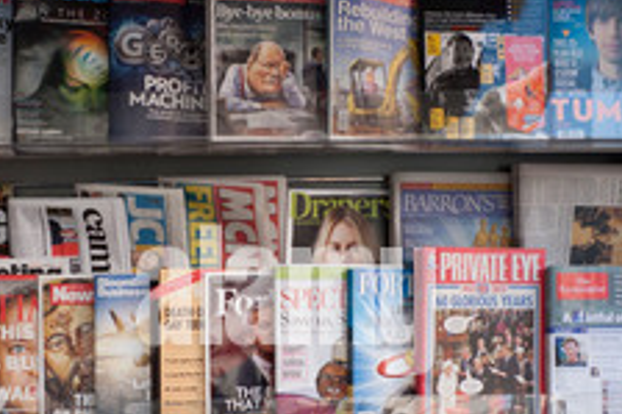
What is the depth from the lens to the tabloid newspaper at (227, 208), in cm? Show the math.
Opposite edges: (160, 183), (286, 183)
True size parallel to the image plane ≈ 25.1 cm
Apparent size = 286 − 160 = 126 px
Focal length ≈ 1060 px
Depth = focal length × true size ÷ apparent size = 1060 × 25.1 ÷ 126 = 211.2 cm
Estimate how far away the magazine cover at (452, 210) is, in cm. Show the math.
Opposite edges: (392, 216), (512, 216)
True size parallel to the image plane ≈ 24.3 cm
Apparent size = 512 − 392 = 120 px
Depth = focal length × true size ÷ apparent size = 1060 × 24.3 ÷ 120 = 214.7 cm
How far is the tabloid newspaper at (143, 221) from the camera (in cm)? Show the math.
Opposite edges: (77, 192), (183, 192)
True size parallel to the image plane ≈ 20.9 cm
Apparent size = 183 − 77 = 106 px
Depth = focal length × true size ÷ apparent size = 1060 × 20.9 ÷ 106 = 209.0 cm
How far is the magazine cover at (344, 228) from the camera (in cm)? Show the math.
Opposite edges: (287, 223), (388, 223)
True size parallel to the image plane ≈ 20.4 cm
Apparent size = 388 − 287 = 101 px
Depth = focal length × true size ÷ apparent size = 1060 × 20.4 ÷ 101 = 214.1 cm
